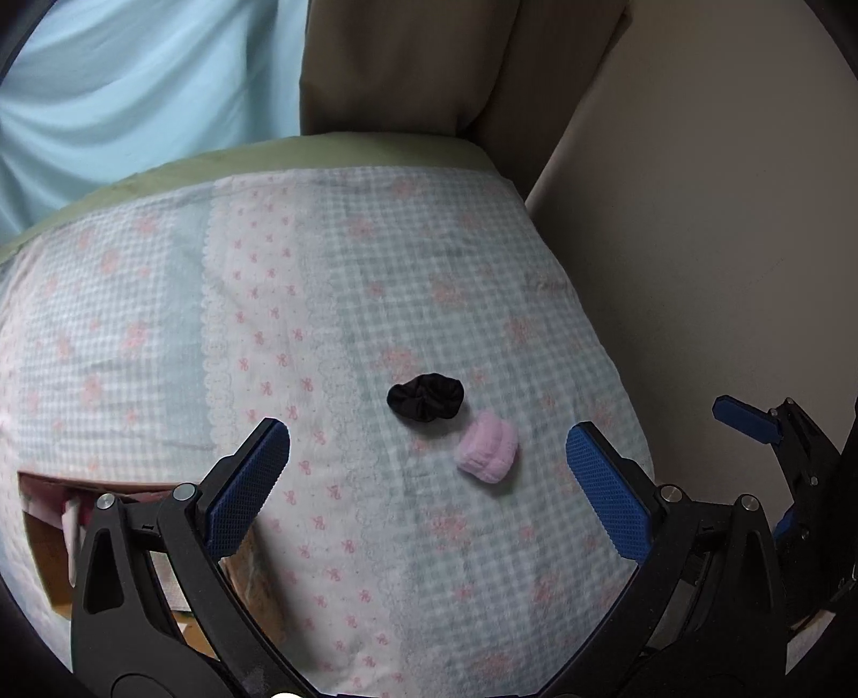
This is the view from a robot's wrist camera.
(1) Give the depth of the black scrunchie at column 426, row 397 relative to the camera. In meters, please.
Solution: 0.326m, roughly.
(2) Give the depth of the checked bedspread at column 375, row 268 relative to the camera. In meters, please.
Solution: 0.429m, roughly.
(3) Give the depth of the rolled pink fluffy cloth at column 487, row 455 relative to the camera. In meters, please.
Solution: 0.303m, roughly.
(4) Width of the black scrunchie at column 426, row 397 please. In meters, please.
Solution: Probably around 0.051m.
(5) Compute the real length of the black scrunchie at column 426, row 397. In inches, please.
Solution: Best guess, 3.2in.
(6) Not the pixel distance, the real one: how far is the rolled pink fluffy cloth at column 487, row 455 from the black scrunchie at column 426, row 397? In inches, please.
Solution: Around 3.3in, point to point.
